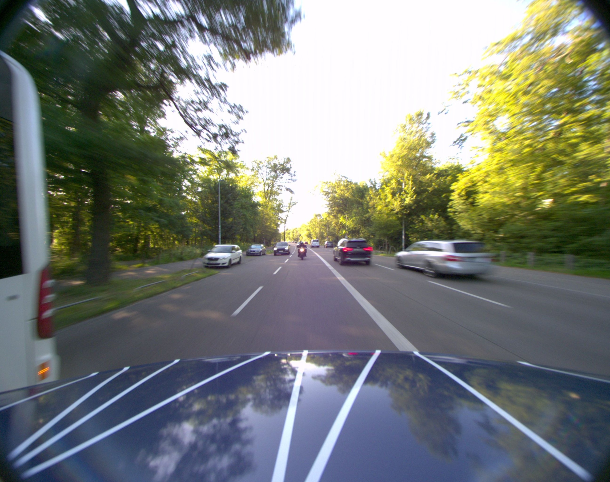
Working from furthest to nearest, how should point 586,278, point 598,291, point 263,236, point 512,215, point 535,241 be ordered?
point 263,236
point 512,215
point 535,241
point 586,278
point 598,291

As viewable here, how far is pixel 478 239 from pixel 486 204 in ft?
9.68

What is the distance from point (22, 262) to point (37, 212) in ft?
1.19

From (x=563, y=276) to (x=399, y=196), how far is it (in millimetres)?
16869

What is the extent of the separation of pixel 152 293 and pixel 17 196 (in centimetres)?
685

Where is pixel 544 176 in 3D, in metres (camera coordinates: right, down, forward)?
(17.66, -4.93, 15.86)

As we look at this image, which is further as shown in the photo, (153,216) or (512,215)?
(512,215)

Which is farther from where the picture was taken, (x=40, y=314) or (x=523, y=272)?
(x=523, y=272)

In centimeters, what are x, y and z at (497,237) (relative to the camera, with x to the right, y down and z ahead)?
(1461, -42, 1633)

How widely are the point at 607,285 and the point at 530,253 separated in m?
7.06

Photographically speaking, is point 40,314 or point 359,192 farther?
point 359,192

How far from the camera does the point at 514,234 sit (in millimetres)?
13031

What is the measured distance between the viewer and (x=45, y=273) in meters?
1.56

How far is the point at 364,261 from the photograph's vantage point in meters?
10.5

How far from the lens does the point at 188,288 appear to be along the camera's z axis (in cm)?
838

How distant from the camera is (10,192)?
4.56 ft

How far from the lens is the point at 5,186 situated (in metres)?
1.36

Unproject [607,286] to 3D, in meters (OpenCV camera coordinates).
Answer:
(10.39, 1.48, 7.38)

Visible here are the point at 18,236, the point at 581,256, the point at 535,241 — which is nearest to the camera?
the point at 18,236

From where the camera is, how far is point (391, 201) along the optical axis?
72.4 feet

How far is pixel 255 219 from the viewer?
44865 mm

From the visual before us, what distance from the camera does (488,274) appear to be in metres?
5.97

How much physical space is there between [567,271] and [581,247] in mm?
1769
